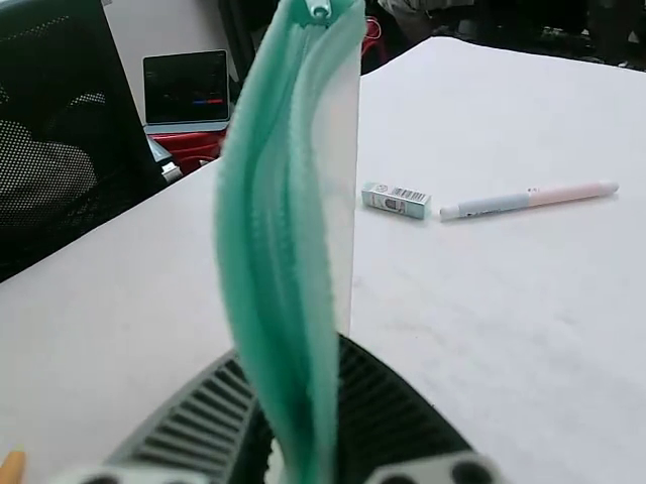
which of the pouch at (288, 253) and the pale pen at (530, 198) does the camera see from farther away
Options: the pouch | the pale pen
Answer: the pale pen
Let me check the distance from the pale pen at (530, 198) to the pouch at (288, 253).
Options: 57.8 centimetres | 30.9 centimetres
Answer: 30.9 centimetres
Please identify which of the surface at (493, 443) and the surface at (409, 107) is nearest the camera.
Options: the surface at (409, 107) | the surface at (493, 443)
Answer: the surface at (493, 443)
Between the surface at (43, 275) and the small boxed eraser at (396, 198), what's the distance?
Options: 15.1 centimetres | 30.6 centimetres | 125.9 centimetres | 62.1 centimetres
Answer: 30.6 centimetres
